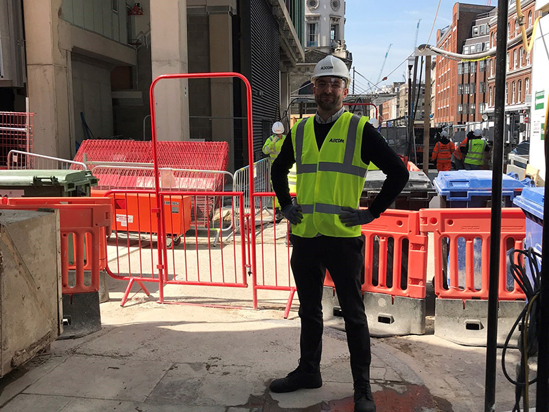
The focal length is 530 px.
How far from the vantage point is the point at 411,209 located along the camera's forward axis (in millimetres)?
6859

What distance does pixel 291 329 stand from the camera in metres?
4.76

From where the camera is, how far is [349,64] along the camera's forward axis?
2084 inches

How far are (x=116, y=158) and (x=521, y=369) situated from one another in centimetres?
960

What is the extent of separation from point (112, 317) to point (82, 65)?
1307 cm

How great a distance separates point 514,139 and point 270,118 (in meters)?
15.5

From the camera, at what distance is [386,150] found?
319 cm

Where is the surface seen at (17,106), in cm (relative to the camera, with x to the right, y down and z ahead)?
(-743, -287, 1526)

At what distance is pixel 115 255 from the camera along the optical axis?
8.09 meters

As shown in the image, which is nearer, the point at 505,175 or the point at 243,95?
the point at 505,175

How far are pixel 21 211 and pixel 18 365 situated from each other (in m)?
1.12

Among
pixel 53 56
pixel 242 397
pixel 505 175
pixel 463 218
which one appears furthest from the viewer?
pixel 53 56

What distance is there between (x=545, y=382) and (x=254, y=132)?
16059 mm

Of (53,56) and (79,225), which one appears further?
(53,56)

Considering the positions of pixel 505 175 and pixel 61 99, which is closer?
pixel 505 175

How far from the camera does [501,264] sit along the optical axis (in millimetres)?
4758

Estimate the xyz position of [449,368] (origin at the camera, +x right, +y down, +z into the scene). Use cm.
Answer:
(139, 129, 421)

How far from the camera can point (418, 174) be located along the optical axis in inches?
291

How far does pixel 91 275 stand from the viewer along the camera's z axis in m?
4.88

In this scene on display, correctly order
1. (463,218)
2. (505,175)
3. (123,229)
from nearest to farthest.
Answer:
(463,218) → (505,175) → (123,229)

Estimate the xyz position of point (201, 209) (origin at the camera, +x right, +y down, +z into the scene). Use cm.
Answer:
(-137, 6, 991)

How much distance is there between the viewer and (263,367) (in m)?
3.90

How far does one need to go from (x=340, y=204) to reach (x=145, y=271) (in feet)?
15.3
